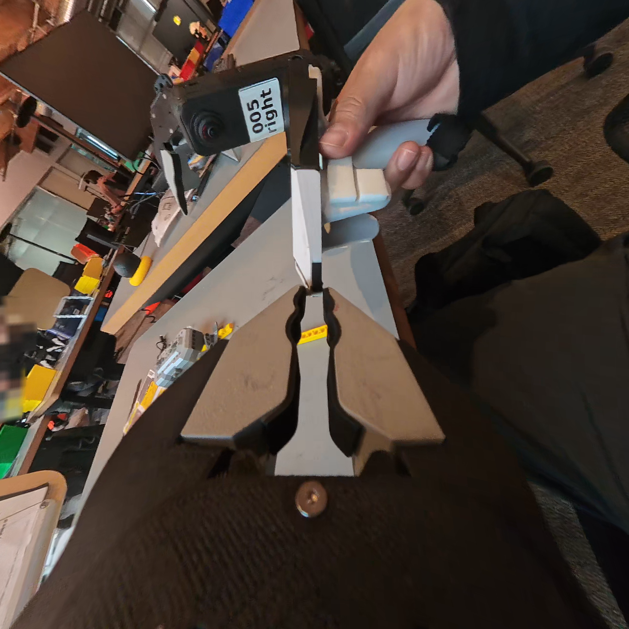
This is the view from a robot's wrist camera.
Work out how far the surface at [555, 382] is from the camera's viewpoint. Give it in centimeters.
21.1cm
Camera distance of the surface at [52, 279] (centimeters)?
163.8cm
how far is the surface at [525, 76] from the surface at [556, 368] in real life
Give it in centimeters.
21.0cm
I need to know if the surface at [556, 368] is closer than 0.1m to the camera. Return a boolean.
false
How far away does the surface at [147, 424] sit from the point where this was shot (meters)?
0.067m
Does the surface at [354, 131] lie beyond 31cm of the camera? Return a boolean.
false
